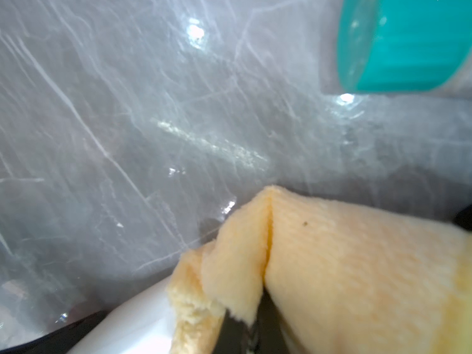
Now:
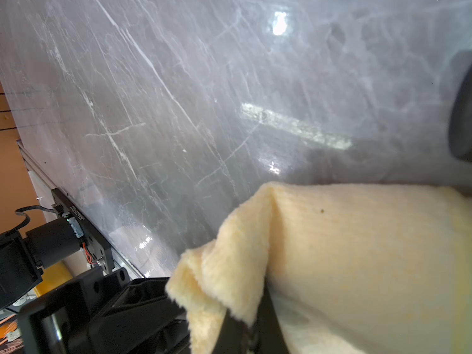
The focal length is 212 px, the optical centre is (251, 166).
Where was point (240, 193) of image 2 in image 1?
hidden
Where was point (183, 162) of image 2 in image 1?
[114, 240]
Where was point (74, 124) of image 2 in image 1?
out of view
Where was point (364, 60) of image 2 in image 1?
[376, 167]
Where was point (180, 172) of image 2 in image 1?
[108, 252]
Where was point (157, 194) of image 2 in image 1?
[56, 279]
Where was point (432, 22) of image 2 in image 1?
[437, 149]
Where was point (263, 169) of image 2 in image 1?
hidden
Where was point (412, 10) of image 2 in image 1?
[422, 135]
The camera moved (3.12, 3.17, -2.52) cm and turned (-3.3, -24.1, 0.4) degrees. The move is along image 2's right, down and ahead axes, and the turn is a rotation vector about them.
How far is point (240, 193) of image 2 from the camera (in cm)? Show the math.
Match in image 1: hidden, so can't triangulate
Depth ≈ 13.2 cm
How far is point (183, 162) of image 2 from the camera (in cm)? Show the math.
Match in image 1: (114, 240)
Lens distortion: small, but non-square pixels can throw off triangulation
Depth ≈ 15.6 cm
